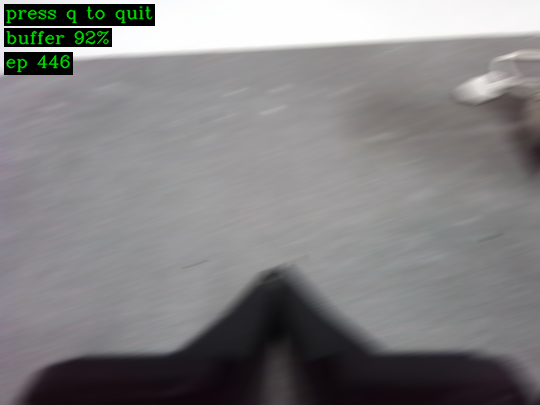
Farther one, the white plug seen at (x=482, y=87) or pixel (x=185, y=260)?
white plug seen at (x=482, y=87)
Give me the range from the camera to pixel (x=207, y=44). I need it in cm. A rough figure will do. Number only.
68
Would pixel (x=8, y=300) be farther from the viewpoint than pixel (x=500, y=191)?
Nope.
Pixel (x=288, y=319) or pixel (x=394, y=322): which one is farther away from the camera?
pixel (x=394, y=322)
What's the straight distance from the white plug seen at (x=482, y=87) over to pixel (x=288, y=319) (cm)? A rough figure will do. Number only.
50
